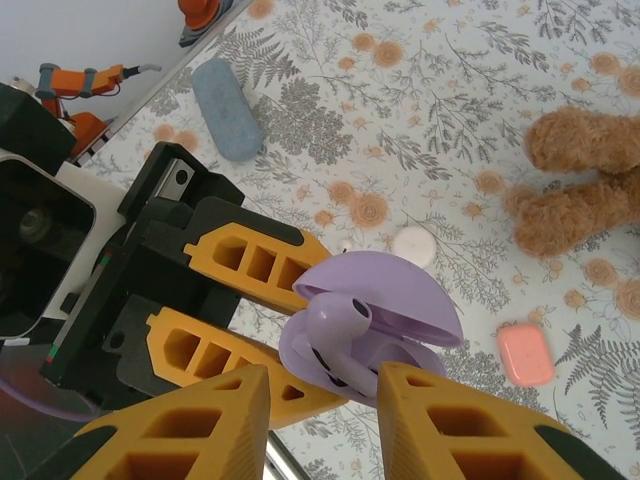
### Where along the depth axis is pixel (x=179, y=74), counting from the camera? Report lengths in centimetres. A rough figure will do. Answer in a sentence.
It's 60 cm away.

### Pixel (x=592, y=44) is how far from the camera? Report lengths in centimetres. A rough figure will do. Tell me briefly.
47 cm.

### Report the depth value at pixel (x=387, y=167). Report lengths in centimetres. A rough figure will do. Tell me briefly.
Approximately 49 cm.

